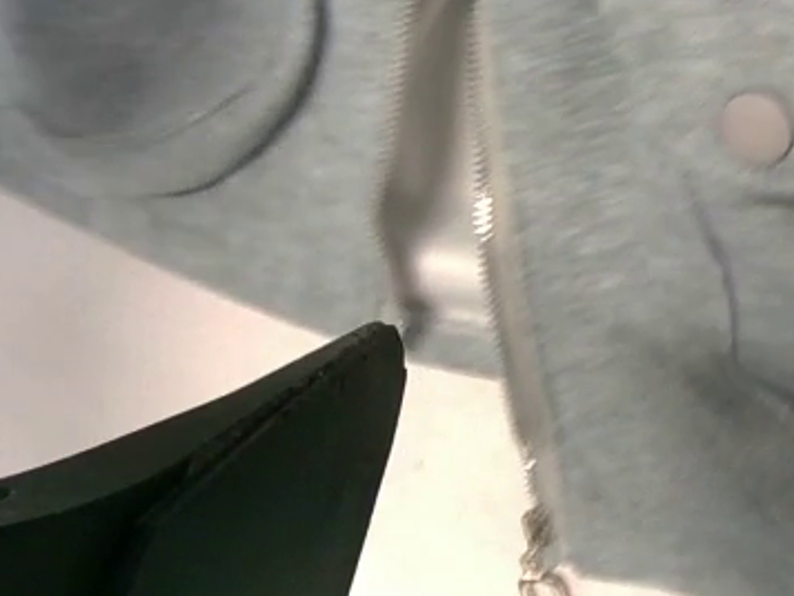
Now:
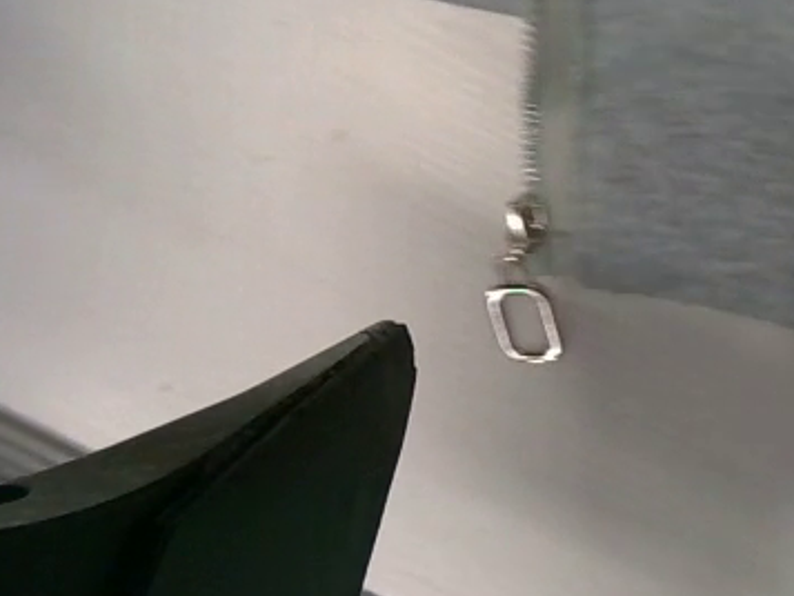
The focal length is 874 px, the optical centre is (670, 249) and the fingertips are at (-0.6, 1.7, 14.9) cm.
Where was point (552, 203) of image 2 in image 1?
[551, 516]
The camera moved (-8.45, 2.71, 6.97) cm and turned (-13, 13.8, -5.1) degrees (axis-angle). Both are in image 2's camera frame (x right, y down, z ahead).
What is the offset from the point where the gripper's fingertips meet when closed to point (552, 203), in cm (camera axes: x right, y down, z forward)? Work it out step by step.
Same point in image 1: (551, 516)
Lens distortion: small
Without the rotation = (551, 516) rotated by (13, -13.8, 5.1) degrees = (319, 298)
Parallax in x = 319 - 552 = -233 px
Pixels from centre = 319 - 670 = -351 px
Depth = (focal length * move right - pixels from centre * move ahead) / parallax = (874 * (-8.45) - (-351) * 6.97) / (-233) = (-7385.3 - (-2446.47)) / (-233) = -4938.83 / (-233) = 21.2 cm
Right of the camera = (x - centre x) * depth / focal length = (552 - 670) * 21.2 / 874 = -2.9 cm
Down from the camera = (y - centre y) * depth / focal length = (203 - 249) * 21.2 / 874 = -1.1 cm
From the fingertips = (right, down, depth) - fingertips = (-2.9, -1.1, 21.2) - (-0.6, 1.7, 14.9) = (-2.3, -2.8, 6.3) cm
Is that point where the fingertips would close? no
